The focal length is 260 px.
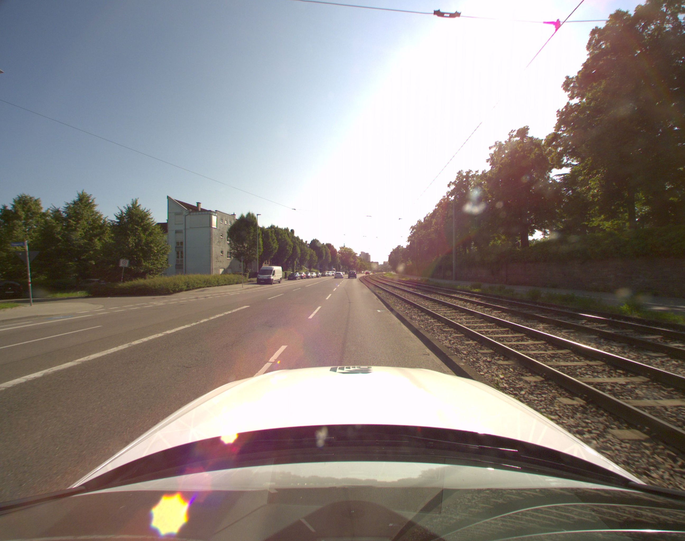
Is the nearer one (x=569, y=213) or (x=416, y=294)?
(x=416, y=294)

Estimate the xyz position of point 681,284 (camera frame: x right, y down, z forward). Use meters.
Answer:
(13.92, 0.65, 10.66)

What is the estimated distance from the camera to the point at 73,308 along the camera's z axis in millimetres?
13349

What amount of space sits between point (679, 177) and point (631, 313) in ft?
42.0

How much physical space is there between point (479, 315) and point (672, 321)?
444cm

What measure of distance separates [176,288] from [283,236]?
33.0 meters

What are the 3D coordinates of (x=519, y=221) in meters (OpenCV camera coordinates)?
(16.67, -4.51, 24.75)

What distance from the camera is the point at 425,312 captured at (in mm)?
9871

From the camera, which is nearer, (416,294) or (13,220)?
(416,294)

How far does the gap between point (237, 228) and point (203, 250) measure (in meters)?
6.97

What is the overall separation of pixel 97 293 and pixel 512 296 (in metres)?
31.1

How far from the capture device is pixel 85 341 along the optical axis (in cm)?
607

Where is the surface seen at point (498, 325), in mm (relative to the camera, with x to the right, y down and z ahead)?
(4418, 1630, 7494)

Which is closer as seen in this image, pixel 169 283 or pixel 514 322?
pixel 514 322

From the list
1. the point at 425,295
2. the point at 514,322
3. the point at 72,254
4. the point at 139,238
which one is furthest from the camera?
the point at 72,254

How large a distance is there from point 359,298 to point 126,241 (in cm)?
2364

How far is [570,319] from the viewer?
326 inches

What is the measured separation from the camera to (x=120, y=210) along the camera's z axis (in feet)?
79.6

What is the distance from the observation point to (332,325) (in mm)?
7270

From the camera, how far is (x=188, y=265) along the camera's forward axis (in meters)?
39.8

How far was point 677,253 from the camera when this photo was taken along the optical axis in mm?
10632

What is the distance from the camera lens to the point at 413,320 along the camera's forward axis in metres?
7.97

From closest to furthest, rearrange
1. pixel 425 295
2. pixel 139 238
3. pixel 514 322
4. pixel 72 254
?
pixel 514 322 → pixel 425 295 → pixel 139 238 → pixel 72 254
